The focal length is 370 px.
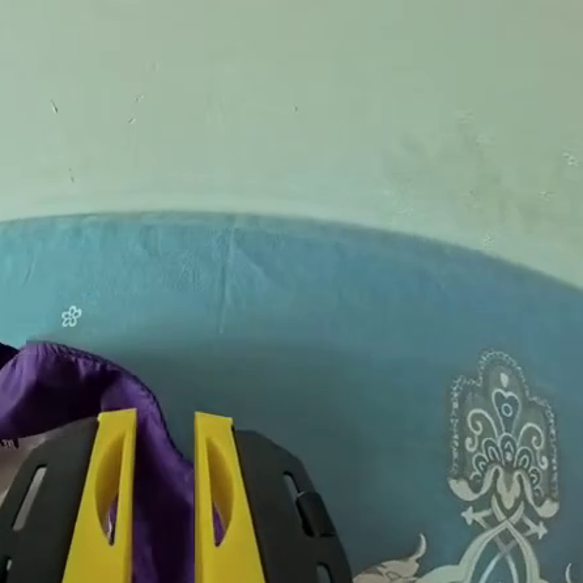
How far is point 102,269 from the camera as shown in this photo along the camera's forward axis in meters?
0.315

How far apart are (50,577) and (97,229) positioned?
365 mm

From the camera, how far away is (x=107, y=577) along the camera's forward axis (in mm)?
46

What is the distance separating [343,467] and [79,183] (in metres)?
0.373

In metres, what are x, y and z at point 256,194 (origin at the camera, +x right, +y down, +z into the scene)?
(-0.028, -0.092, 0.355)

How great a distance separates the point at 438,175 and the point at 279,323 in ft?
0.616

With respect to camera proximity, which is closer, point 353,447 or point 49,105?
point 353,447

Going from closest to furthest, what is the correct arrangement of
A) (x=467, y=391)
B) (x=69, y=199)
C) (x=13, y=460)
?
(x=13, y=460)
(x=467, y=391)
(x=69, y=199)

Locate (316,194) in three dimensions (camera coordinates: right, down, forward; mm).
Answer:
(26, -89, 348)

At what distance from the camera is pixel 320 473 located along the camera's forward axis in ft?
0.702

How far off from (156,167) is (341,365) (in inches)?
9.76

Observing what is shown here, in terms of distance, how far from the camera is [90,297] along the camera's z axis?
29.7 cm

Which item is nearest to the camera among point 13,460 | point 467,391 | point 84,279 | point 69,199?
point 13,460

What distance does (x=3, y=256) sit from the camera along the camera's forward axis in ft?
1.130

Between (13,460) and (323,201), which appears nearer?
(13,460)

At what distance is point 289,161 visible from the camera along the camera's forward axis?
1.077 ft

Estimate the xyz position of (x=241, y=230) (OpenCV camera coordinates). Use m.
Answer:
(-0.043, -0.055, 0.339)

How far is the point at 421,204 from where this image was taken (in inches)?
13.26

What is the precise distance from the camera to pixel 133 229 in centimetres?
34.5

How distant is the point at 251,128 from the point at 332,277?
13.9cm

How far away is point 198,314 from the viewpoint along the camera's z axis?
283 millimetres

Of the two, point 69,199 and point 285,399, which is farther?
point 69,199

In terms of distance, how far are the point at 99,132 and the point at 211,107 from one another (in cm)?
10.9
